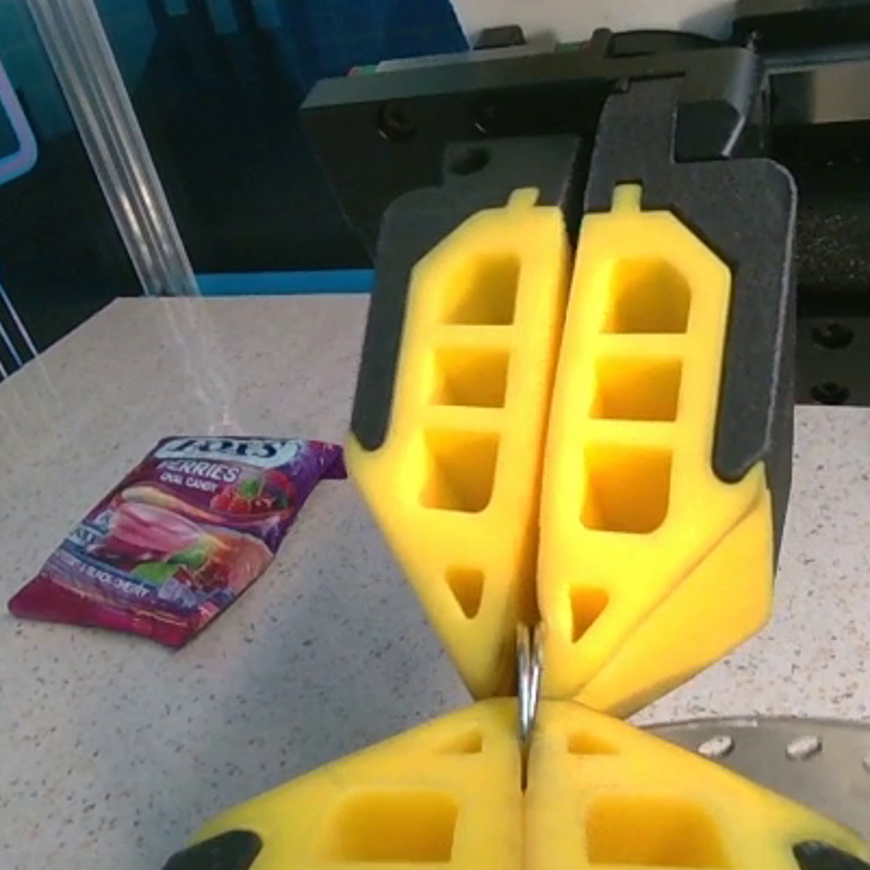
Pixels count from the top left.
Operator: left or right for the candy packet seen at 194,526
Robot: The answer is left.
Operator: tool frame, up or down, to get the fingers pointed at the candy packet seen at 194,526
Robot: Shift down.
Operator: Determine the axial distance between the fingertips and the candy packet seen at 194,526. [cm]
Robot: Something like 31.8 centimetres.
